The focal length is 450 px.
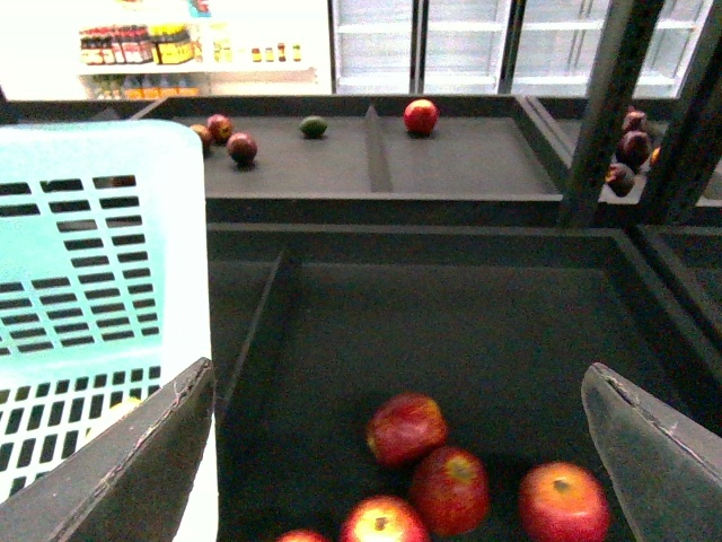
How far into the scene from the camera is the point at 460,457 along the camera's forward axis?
17.81 inches

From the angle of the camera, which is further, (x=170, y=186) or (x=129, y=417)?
(x=170, y=186)

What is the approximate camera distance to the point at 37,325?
35.1cm

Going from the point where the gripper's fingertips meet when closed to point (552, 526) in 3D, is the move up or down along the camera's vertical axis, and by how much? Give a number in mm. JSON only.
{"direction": "down", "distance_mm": 205}

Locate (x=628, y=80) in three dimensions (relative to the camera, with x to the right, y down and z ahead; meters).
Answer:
(0.392, -0.286, 0.650)

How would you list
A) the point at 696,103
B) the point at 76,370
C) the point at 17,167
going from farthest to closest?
1. the point at 696,103
2. the point at 76,370
3. the point at 17,167

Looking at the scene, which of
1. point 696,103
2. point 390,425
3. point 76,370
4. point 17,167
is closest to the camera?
point 17,167

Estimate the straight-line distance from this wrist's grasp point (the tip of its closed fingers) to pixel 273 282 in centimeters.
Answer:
40.0

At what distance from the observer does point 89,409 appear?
353 mm

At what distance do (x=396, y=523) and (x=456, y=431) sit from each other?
0.177 metres

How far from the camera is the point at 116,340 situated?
0.380m

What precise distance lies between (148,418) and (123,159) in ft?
0.867

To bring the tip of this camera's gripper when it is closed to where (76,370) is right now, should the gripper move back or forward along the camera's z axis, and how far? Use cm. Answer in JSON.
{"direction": "forward", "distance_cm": 27.3}

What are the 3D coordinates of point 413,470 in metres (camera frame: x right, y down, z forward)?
(0.057, 0.211, 0.487)

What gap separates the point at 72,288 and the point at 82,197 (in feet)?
0.271

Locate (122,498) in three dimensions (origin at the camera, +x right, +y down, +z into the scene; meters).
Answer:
(-0.036, 0.034, 0.067)

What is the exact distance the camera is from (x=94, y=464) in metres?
0.067

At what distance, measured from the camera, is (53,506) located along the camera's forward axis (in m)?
0.060

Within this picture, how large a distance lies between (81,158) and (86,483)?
280mm

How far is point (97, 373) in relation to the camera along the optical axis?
37.5 centimetres

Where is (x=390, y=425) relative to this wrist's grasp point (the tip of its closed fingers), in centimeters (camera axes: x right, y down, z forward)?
(2.5, 14.1, 39.3)

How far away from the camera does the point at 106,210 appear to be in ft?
1.006

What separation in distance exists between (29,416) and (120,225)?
0.169 metres

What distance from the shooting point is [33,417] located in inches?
13.72

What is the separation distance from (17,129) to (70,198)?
4.8 centimetres

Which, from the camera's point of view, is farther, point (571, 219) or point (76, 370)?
point (571, 219)
